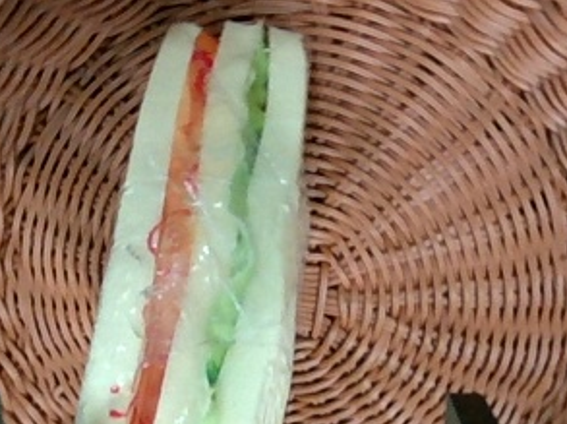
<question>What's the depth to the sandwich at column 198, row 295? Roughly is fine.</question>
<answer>The camera is separated from the sandwich at column 198, row 295 by 20 cm.</answer>
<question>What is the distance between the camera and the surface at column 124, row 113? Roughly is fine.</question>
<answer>The camera depth at the surface at column 124, row 113 is 27 cm.</answer>
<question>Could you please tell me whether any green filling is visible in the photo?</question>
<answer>Yes, there is.</answer>
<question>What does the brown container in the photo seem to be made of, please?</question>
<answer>It seems to be made of woven wicker or a similar material.</answer>
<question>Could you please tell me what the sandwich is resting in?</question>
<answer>The sandwich is resting in a brown woven basket.</answer>
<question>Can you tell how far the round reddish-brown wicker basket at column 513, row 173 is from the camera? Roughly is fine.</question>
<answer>The depth of the round reddish-brown wicker basket at column 513, row 173 is 26 cm.</answer>
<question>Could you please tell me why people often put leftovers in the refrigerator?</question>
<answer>The cold slows the growth of bacteria, so the food stays fresh for longer.</answer>
